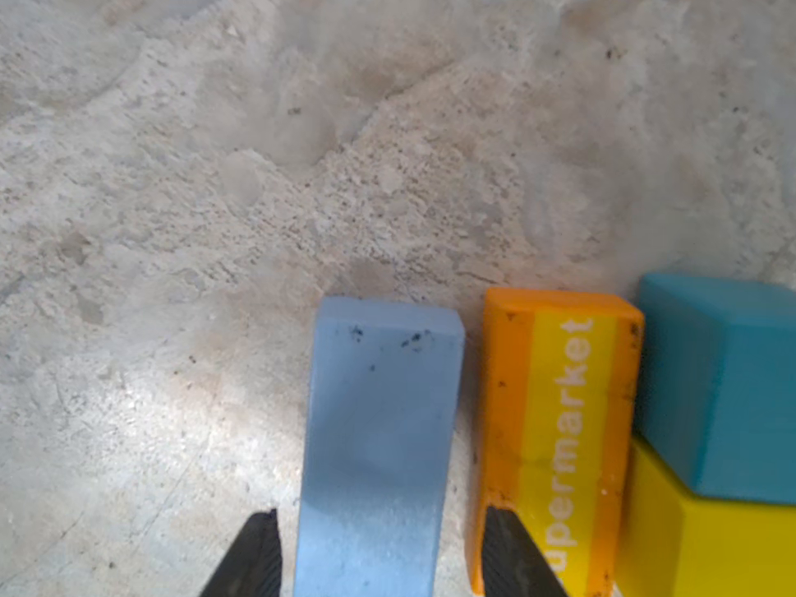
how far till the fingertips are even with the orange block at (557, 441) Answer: 0.7 in
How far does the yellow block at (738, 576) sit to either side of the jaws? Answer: right: 2.5 in
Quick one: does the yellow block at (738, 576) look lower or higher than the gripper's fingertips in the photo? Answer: lower
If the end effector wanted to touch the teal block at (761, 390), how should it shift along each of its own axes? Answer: right: 2.5 in, up: 1.0 in, forward: 0.3 in
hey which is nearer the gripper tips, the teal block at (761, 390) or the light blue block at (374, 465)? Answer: the light blue block
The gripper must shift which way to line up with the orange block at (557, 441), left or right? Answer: right
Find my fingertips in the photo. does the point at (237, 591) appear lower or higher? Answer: lower
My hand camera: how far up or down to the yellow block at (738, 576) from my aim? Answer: down: 0.2 in
